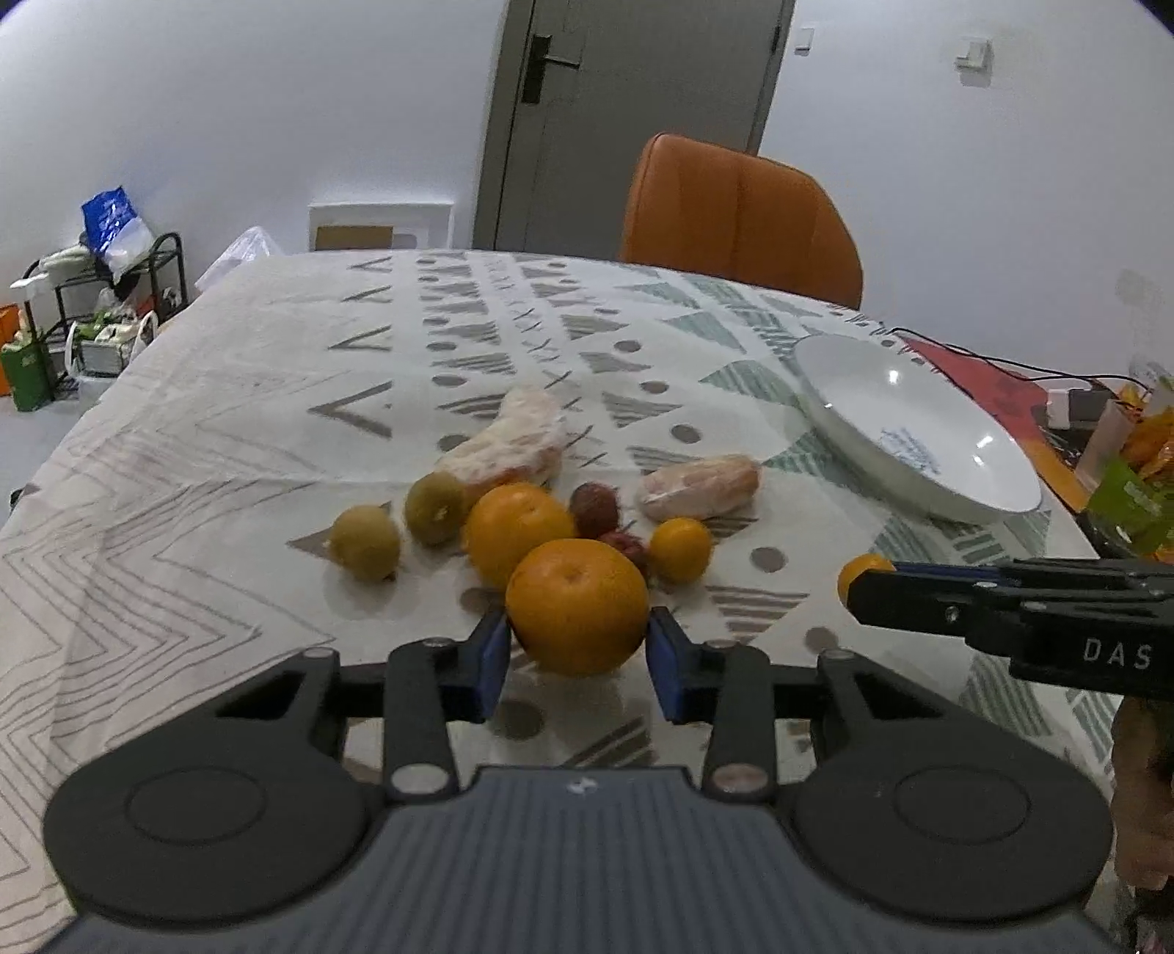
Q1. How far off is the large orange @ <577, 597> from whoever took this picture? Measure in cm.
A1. 14.0 centimeters

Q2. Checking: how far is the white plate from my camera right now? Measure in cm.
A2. 36.9 centimeters

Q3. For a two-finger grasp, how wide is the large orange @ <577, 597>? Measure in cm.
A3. 3.9 centimeters

